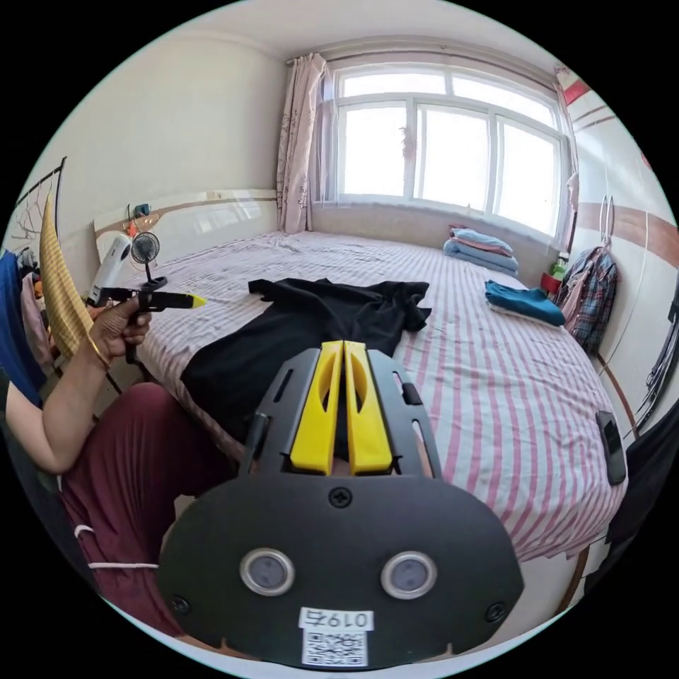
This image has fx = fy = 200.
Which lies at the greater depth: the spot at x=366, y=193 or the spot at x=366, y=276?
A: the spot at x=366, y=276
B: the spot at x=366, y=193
B: the spot at x=366, y=193
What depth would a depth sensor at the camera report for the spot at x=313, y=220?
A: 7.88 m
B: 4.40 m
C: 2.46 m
C: 2.46 m
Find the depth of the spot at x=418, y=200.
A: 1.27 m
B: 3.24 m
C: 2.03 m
C: 2.03 m
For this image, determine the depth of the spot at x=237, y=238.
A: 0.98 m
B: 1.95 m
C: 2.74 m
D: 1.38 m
B: 1.95 m
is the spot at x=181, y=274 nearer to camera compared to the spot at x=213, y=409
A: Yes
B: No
B: No
